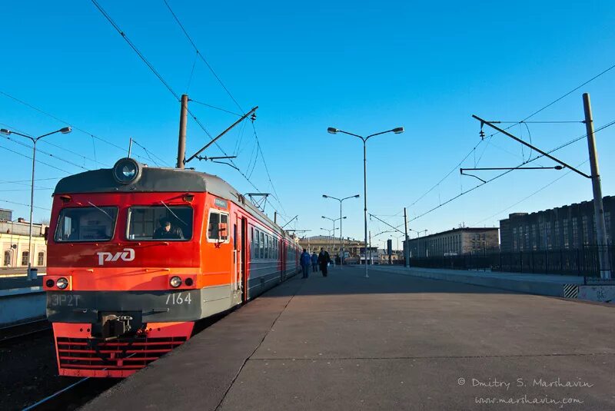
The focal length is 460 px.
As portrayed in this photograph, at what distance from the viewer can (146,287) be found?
23.2 ft

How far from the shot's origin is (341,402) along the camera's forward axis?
14.3 feet

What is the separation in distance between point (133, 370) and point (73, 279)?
5.64 ft

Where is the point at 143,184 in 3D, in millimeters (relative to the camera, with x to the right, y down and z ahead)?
(-2766, -350, 7742)

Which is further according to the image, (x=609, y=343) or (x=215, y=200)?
(x=215, y=200)

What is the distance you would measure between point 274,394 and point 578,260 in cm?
2041

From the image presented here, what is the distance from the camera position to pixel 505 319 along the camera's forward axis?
9.11m

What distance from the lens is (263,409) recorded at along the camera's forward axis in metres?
4.20

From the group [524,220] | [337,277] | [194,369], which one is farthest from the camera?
[524,220]

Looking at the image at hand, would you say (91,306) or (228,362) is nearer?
(228,362)

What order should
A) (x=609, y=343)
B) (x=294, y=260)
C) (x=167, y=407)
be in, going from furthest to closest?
1. (x=294, y=260)
2. (x=609, y=343)
3. (x=167, y=407)

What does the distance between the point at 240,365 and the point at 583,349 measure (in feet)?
15.4

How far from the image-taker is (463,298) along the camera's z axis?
13516 mm

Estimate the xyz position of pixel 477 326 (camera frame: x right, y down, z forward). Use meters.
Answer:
(3.11, 2.20, 8.38)

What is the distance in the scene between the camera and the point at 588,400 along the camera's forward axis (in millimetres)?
4305

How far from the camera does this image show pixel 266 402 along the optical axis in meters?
4.38

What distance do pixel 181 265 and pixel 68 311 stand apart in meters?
1.80

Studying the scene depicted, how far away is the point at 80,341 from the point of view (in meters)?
6.93

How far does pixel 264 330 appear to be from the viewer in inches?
326

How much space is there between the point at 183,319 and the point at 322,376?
2859 mm

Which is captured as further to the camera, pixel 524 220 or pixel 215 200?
pixel 524 220

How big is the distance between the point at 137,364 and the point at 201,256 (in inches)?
73.4

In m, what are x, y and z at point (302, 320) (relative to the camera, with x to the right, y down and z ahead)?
(-0.10, 2.35, 9.36)
